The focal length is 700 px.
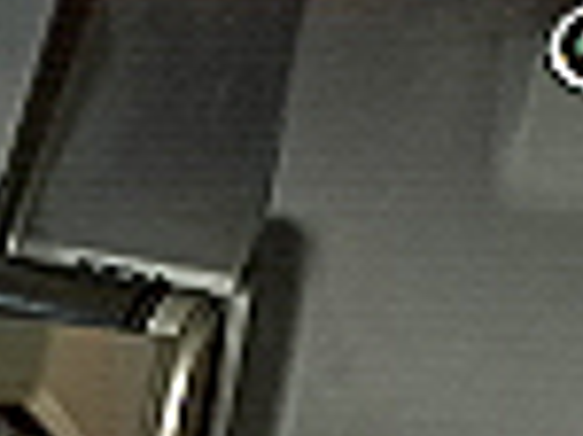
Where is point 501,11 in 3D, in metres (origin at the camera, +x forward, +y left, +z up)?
(0.450, -0.126, 0.125)

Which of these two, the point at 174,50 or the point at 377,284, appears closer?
the point at 377,284

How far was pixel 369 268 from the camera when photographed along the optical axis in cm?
41.6

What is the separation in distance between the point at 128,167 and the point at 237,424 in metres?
0.203

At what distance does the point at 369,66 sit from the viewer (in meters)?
0.452

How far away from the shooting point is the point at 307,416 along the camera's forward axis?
0.395 meters

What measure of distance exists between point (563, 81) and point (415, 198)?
0.354 ft

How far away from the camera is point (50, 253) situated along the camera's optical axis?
0.479 metres

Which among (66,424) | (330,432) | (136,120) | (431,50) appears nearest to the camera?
(66,424)

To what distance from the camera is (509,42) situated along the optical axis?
1.456 feet

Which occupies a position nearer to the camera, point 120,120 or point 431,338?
point 431,338

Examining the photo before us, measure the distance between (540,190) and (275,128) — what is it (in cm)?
16.9

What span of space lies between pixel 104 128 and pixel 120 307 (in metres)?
0.198

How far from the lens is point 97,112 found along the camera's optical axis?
1.690ft

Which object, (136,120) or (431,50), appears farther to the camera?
(136,120)

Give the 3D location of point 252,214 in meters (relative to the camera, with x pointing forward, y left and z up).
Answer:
(0.460, 0.026, 0.002)

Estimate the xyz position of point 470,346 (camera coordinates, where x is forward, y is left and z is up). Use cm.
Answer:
(39.9, -9.8, -7.2)

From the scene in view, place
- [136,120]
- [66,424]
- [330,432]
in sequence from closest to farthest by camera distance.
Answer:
[66,424]
[330,432]
[136,120]

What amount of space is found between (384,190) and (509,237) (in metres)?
0.074

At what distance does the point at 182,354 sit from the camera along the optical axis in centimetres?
34.9

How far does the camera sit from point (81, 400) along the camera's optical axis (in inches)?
11.53

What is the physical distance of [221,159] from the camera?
0.479m

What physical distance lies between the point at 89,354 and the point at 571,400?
253mm
